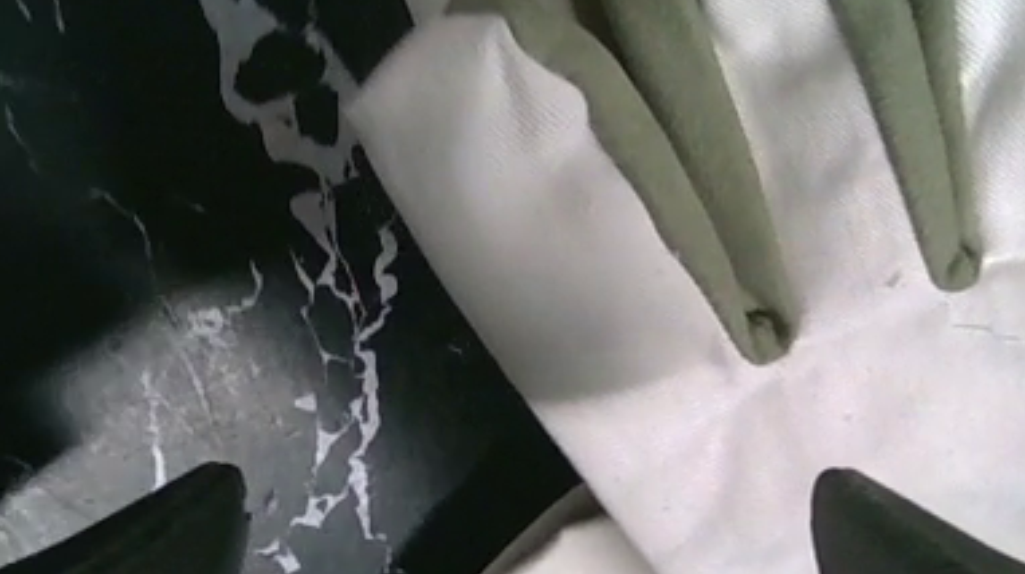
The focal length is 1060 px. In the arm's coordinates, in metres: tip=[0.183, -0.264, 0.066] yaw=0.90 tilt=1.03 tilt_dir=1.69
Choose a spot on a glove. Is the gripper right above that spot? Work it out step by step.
Glove: pixel (841, 119)
Where the gripper would land: (287, 418)
Error right in the image ≈ 0.036 m
Error up in the image ≈ 0.051 m
Image right, in the arm's axes = (cos(yaw), sin(yaw)) = (cos(0.90), sin(0.90)) = (0.622, 0.783)
Image up, in the arm's axes = (-sin(yaw), cos(yaw)) = (-0.783, 0.622)
Move = error right × image right + error up × image up = 0.036 × (0.622, 0.783) + 0.051 × (-0.783, 0.622) = (-0.018, 0.060) m
New position = tip + move = (0.183, -0.264) + (-0.018, 0.060) = (0.165, -0.204) m
Length of the move = √((-0.018)² + 0.060²) = 0.063 m
Lined up (within 0.02 m)? 0.063 ≥ 0.02, so no
